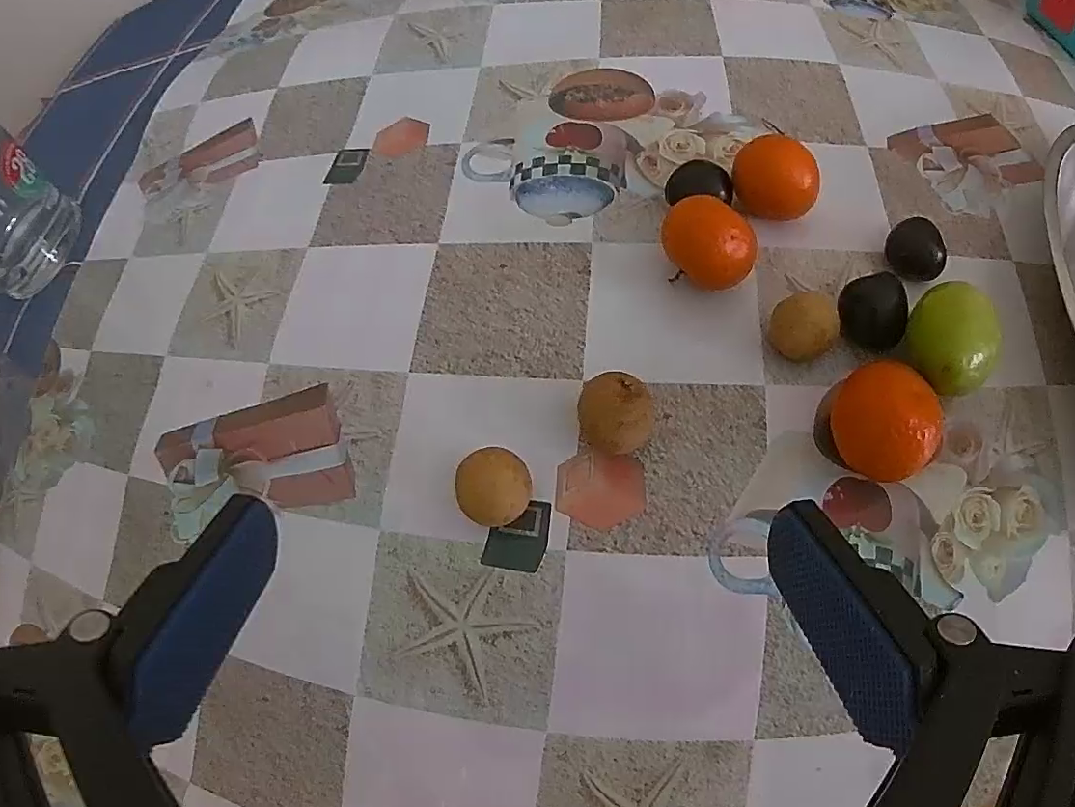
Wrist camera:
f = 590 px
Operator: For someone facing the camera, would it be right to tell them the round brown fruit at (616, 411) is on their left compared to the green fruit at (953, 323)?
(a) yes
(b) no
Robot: b
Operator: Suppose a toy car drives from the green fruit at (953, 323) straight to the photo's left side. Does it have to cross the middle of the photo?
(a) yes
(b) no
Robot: a
